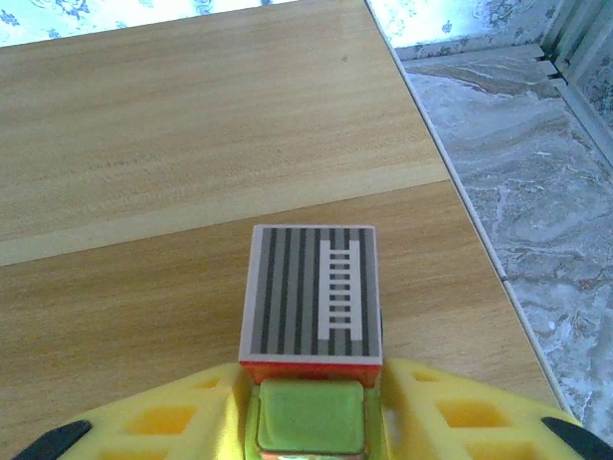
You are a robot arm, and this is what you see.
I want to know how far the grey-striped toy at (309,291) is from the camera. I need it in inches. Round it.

3 inches

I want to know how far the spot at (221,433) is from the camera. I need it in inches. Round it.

3 inches

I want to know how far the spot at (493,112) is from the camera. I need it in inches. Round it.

14 inches

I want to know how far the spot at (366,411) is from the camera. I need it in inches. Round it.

3 inches

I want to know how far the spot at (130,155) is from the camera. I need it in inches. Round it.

6 inches

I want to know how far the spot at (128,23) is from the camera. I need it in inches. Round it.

14 inches

